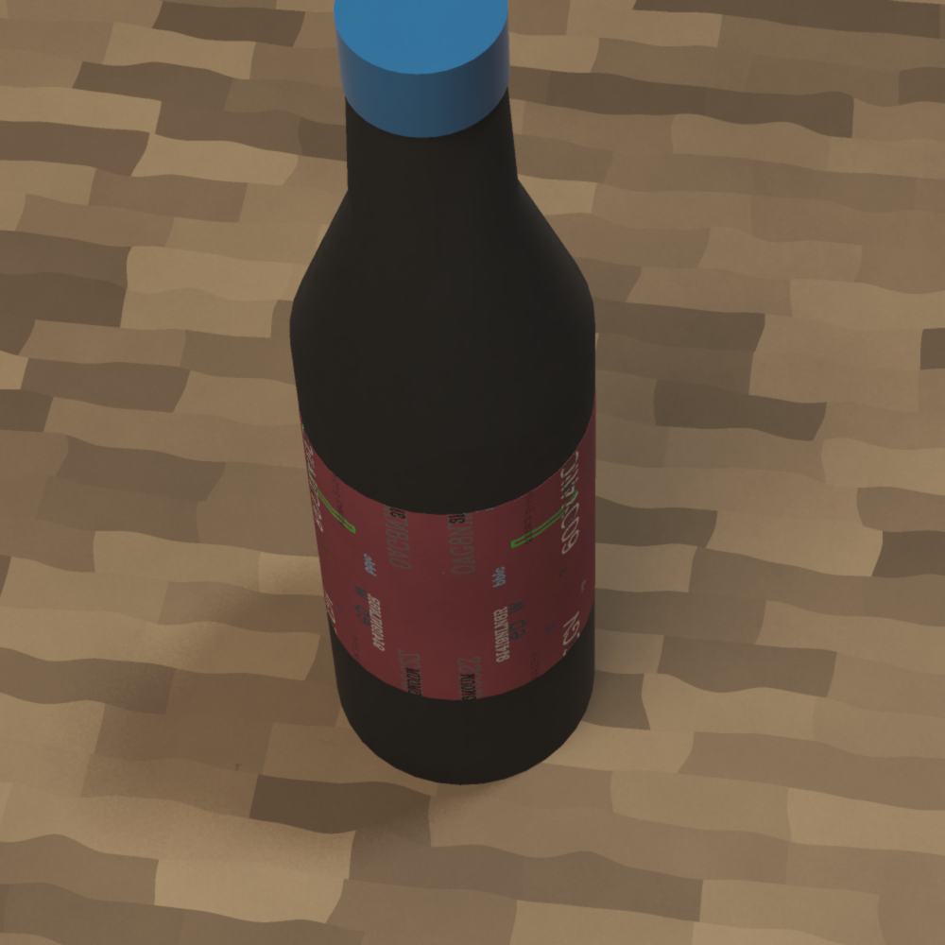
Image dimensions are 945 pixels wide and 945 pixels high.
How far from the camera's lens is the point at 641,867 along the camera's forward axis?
0.713 metres

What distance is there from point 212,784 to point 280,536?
6.8 centimetres

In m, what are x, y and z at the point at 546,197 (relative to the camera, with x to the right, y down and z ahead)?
(0.019, -0.070, 0.817)

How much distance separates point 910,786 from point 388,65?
0.255 metres

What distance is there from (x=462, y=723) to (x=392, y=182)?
17.1cm

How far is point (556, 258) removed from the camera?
608mm

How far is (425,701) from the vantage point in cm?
69.5

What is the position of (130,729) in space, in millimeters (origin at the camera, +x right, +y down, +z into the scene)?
(-79, 59, 736)

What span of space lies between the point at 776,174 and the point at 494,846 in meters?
0.203

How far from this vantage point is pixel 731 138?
825 millimetres

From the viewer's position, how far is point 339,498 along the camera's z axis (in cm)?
64.1

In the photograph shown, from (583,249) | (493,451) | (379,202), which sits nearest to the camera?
(379,202)

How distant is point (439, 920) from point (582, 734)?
0.185 feet

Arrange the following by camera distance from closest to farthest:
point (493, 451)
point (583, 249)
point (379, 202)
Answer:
point (379, 202) < point (493, 451) < point (583, 249)

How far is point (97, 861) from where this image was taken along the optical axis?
718 millimetres

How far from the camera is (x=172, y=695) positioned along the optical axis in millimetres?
741

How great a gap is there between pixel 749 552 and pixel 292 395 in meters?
0.120

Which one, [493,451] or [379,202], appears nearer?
[379,202]

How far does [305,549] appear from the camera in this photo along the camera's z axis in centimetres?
76.1

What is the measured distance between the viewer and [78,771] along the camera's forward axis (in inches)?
28.77

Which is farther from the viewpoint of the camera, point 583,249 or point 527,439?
point 583,249

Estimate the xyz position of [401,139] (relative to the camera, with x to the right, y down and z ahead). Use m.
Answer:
(-0.012, -0.058, 0.557)
